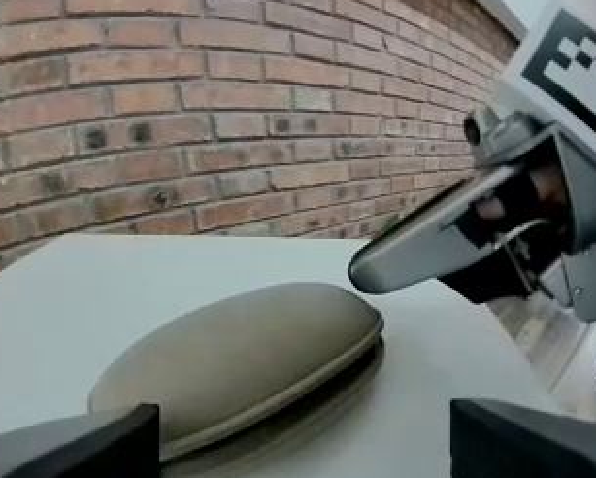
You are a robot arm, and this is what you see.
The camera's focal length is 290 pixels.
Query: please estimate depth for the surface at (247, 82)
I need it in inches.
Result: About 22.0 inches.
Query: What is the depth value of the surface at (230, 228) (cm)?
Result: About 63.2 centimetres.
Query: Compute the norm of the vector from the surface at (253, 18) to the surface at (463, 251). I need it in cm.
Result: About 62.2 centimetres.
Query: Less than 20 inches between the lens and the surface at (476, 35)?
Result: No.
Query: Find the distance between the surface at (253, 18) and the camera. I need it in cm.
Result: About 52.2 centimetres.
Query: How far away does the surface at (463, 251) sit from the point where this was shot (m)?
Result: About 0.127 metres.
